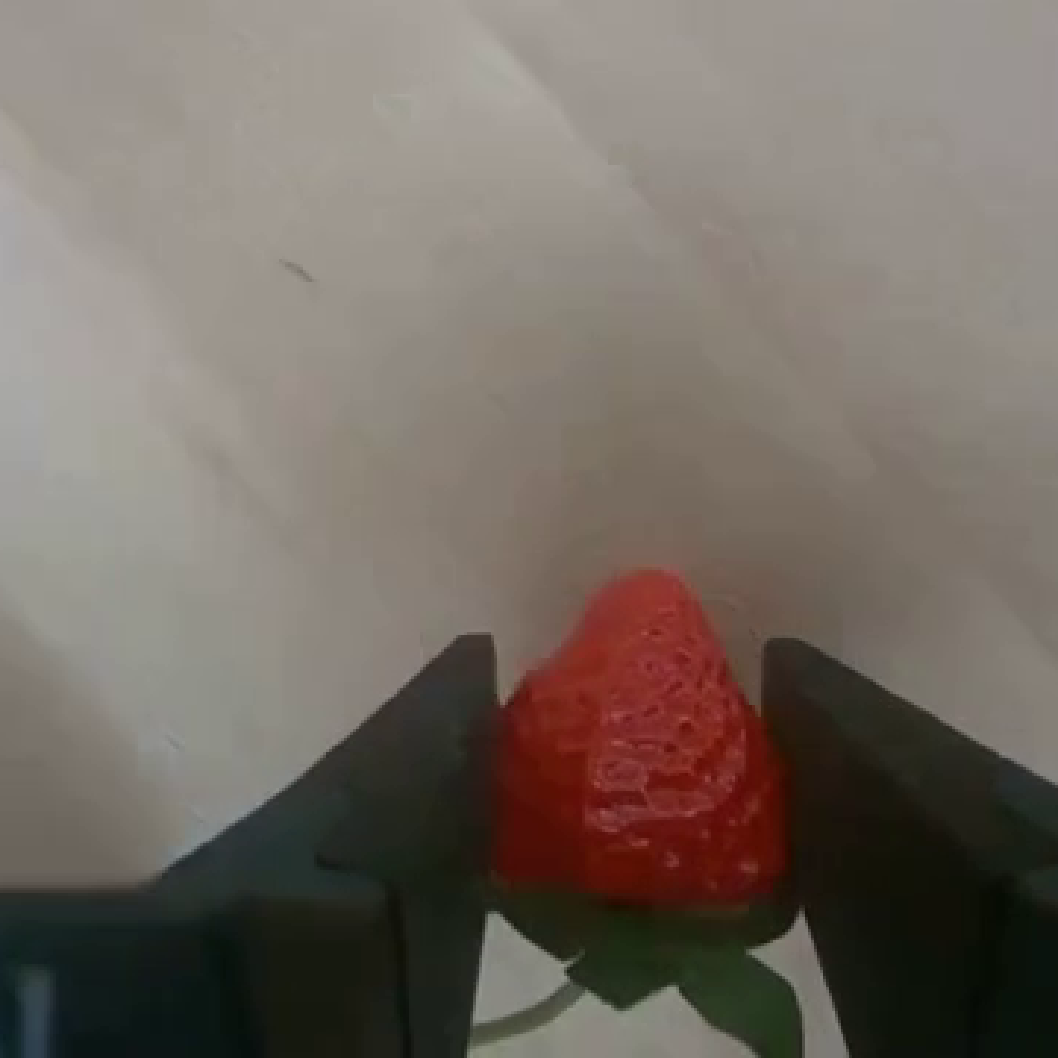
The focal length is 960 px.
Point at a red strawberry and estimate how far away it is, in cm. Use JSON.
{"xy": [636, 759], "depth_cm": 8.9}
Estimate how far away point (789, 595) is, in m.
0.11
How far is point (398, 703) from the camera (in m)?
0.08
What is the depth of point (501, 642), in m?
0.12
